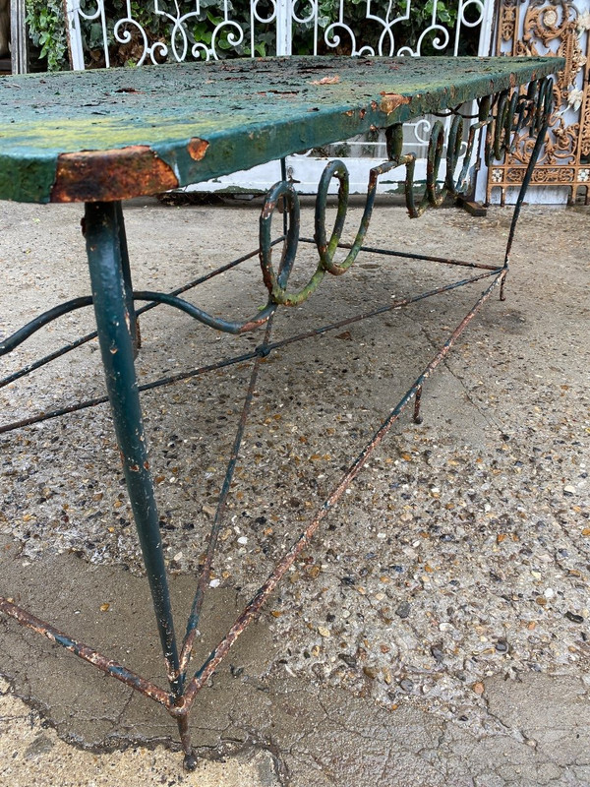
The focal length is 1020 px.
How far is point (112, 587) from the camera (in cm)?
181.3
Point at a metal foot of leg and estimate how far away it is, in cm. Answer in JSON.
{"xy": [186, 744], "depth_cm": 148.7}
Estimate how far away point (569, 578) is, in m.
1.816
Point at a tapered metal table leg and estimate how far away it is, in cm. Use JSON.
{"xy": [129, 407], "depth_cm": 122.4}
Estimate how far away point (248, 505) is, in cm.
201.7
